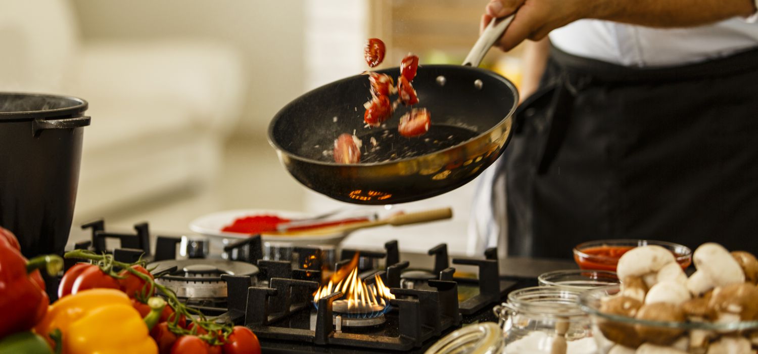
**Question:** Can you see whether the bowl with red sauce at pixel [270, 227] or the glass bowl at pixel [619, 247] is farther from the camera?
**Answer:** the bowl with red sauce

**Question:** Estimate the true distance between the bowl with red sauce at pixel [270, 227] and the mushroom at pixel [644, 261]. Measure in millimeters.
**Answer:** roughly 715 mm

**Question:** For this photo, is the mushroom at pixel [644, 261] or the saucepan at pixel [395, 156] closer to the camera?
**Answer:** the mushroom

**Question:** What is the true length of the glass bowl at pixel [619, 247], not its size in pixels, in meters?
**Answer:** roughly 0.131 m

